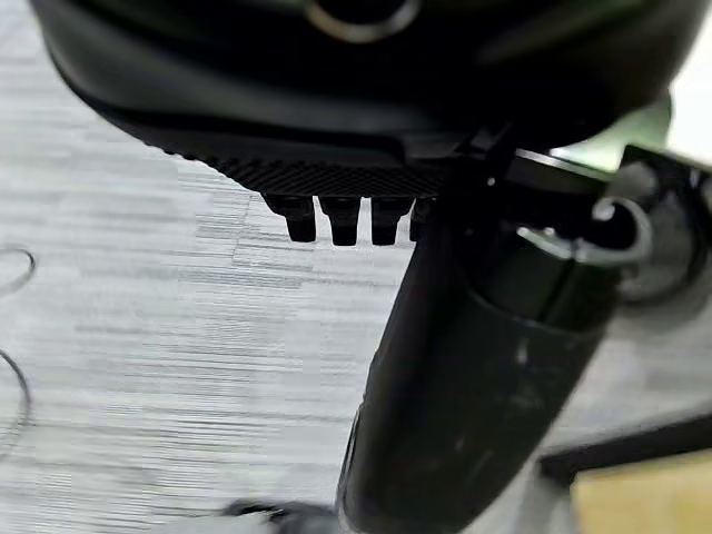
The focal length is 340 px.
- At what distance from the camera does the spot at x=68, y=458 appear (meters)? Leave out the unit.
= 0.538
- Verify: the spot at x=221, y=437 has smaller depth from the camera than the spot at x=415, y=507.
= no
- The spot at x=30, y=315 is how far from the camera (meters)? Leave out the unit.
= 0.650
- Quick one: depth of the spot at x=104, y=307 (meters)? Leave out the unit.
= 0.678
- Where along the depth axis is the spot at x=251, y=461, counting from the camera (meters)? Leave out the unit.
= 0.566
